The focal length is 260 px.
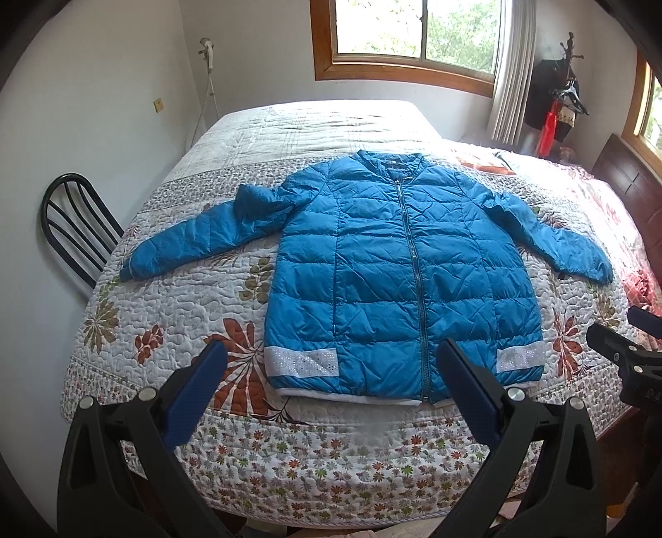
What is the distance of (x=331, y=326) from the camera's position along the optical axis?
0.351m

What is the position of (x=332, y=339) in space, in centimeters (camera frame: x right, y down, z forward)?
(0.0, 9.2, 33.9)

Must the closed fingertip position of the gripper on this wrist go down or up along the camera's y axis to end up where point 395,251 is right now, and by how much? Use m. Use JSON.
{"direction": "up", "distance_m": 0.069}

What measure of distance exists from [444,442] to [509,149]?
7.911 ft

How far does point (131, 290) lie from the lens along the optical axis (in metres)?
0.433

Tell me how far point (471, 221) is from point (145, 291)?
700mm

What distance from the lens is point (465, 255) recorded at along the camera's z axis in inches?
15.51

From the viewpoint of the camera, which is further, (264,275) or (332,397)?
(264,275)

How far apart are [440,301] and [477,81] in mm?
2147

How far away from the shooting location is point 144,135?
1049 mm

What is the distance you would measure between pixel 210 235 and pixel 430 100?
6.546ft

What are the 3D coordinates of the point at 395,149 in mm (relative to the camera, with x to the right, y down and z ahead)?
(191, -372, 692)

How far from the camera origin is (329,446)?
0.864 feet

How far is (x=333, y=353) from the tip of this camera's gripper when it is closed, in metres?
0.206

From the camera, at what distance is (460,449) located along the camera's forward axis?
9.38 inches

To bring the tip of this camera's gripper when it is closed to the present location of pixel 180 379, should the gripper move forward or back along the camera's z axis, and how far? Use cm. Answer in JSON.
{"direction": "back", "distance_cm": 5.3}

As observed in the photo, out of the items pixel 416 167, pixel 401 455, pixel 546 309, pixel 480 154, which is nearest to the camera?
pixel 401 455

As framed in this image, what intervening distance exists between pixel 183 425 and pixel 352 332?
286 mm

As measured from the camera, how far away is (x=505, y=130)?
1522mm

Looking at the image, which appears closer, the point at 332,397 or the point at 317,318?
the point at 332,397

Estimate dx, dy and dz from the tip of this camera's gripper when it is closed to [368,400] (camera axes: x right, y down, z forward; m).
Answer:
(0.045, 0.124, 0.153)

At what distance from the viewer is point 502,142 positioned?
1629mm

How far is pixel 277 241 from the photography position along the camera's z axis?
47.9cm

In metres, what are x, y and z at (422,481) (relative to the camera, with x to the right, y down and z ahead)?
(0.109, 0.253, 0.214)

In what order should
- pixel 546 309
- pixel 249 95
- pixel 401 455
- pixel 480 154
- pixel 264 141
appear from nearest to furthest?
pixel 401 455 → pixel 546 309 → pixel 264 141 → pixel 480 154 → pixel 249 95

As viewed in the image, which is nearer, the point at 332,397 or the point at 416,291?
the point at 332,397

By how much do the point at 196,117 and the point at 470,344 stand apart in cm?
225.5
